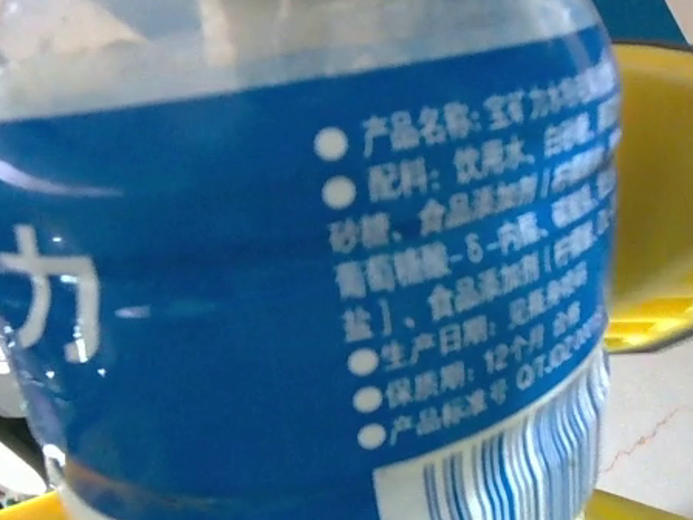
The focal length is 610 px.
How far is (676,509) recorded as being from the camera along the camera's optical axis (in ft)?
1.440

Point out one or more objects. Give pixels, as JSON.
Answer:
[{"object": "clear bottle", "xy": [283, 321]}]

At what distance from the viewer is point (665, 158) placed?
7.1 centimetres

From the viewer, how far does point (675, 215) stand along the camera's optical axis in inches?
2.75

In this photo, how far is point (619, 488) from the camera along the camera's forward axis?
48.4cm

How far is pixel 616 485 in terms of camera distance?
489mm

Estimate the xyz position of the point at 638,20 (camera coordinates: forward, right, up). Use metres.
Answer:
(0.633, 0.299, 0.244)

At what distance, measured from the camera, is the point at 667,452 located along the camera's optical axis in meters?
0.479

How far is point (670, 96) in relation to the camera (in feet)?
0.234

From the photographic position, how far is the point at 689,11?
2.081 feet
